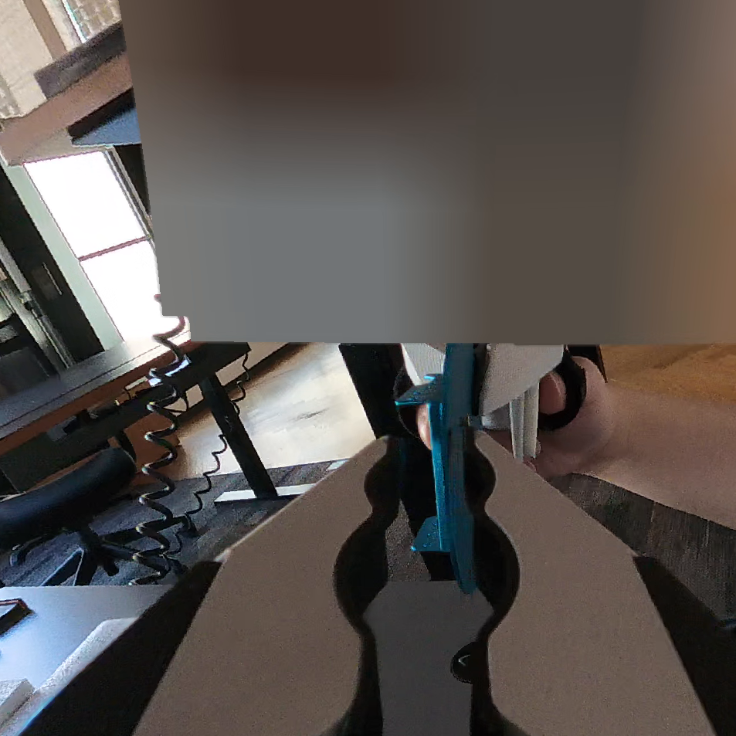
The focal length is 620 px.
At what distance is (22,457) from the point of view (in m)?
1.567

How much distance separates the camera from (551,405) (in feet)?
1.035

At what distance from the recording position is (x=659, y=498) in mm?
384

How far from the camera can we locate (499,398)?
19.6 cm

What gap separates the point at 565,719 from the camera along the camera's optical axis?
6.2cm

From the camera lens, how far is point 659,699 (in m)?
0.063

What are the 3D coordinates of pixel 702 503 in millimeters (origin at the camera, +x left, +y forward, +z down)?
(-219, 373, 89)

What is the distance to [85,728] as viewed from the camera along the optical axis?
67 mm

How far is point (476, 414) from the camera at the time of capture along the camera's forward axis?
0.191 m

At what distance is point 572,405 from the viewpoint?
0.329 meters
